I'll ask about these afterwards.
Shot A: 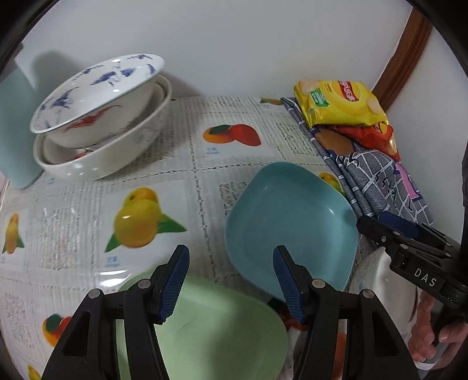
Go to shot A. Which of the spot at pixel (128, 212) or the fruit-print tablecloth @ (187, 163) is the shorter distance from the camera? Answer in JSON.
{"estimate": "spot at pixel (128, 212)"}

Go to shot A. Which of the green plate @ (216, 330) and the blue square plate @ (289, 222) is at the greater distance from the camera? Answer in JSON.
{"estimate": "blue square plate"}

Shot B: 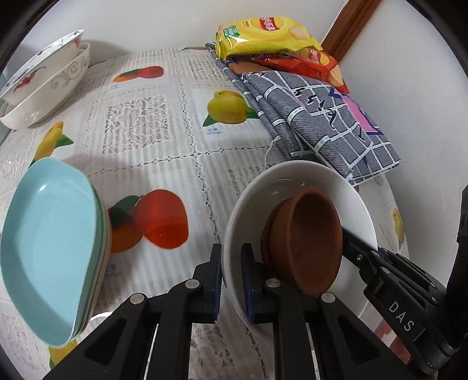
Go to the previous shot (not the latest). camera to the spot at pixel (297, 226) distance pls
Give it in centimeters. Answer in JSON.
{"estimate_cm": 19}

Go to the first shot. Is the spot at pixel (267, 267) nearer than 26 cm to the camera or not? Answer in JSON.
{"estimate": true}

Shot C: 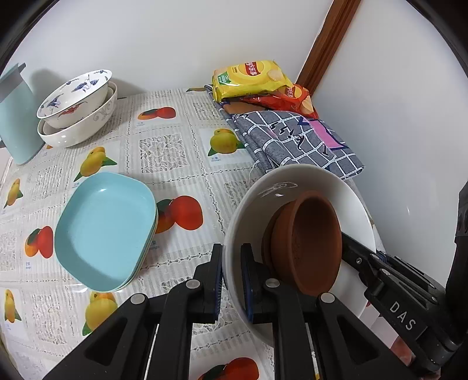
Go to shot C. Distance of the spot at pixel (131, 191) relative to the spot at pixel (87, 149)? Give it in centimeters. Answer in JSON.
{"estimate_cm": 17}

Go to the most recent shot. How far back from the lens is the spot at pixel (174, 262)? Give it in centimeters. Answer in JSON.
{"estimate_cm": 21}

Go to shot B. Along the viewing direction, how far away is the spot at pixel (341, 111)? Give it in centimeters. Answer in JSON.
{"estimate_cm": 22}

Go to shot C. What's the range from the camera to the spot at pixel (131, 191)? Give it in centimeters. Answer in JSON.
{"estimate_cm": 21}

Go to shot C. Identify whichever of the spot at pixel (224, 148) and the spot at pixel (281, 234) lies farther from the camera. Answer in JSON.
{"estimate": "spot at pixel (224, 148)"}

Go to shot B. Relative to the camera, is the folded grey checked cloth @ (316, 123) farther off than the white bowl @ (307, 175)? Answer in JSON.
{"estimate": true}

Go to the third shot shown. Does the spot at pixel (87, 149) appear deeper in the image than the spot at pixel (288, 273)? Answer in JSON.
{"estimate": true}

